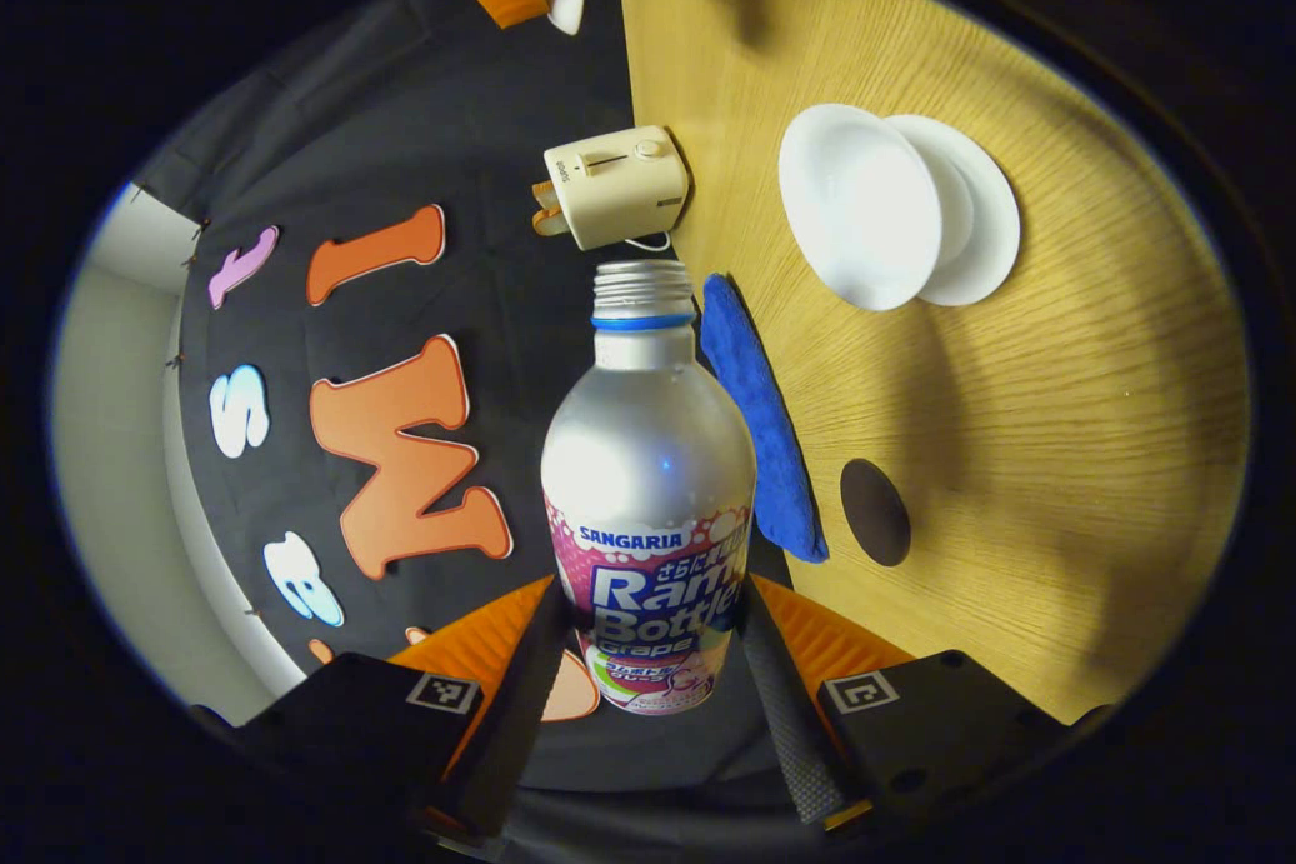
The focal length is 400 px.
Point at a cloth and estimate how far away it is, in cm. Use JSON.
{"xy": [786, 510], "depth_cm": 39.6}
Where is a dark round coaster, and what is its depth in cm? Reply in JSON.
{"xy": [875, 510], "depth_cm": 24.9}
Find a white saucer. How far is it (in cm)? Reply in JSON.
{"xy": [970, 288], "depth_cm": 10.0}
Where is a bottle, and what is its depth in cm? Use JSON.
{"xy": [648, 463], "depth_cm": 8.6}
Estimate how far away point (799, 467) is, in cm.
36.6
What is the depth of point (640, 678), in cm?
10.8
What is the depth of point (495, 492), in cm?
52.4
